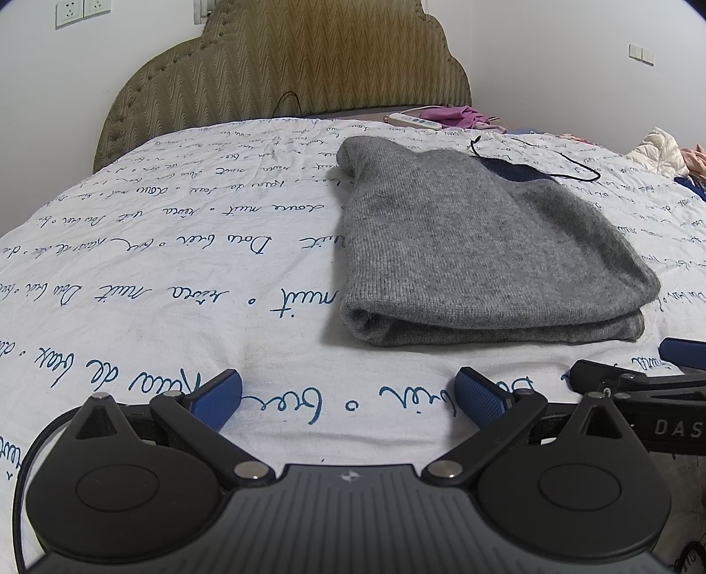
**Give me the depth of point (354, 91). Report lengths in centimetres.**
120.2 centimetres

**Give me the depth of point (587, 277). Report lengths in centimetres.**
18.0 centimetres

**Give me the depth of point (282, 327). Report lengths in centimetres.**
17.1 centimetres

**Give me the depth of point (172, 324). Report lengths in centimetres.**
16.8 centimetres

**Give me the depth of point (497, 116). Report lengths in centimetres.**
182.5 centimetres

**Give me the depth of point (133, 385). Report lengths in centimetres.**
13.6 centimetres

